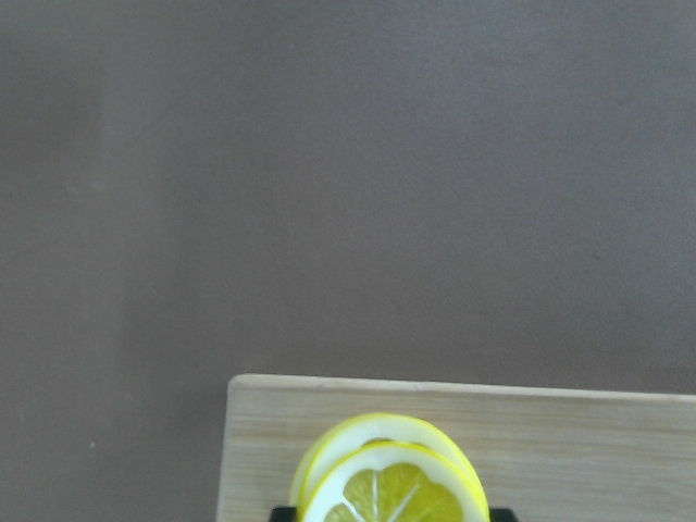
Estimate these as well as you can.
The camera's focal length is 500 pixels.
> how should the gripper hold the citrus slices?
gently, by the rind, without squeezing
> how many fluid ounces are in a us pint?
16 fluid ounces
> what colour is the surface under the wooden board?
it's a dark greyish brown.
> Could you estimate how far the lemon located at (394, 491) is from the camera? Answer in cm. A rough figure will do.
13 cm
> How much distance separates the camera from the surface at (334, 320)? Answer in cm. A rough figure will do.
19 cm
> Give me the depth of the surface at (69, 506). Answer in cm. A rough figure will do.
19 cm
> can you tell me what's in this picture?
a couple of overlapping lemon slices sit on a light wooden board on a plain dark surface, with the dark tips of a gripper just showing at the bottom edge.
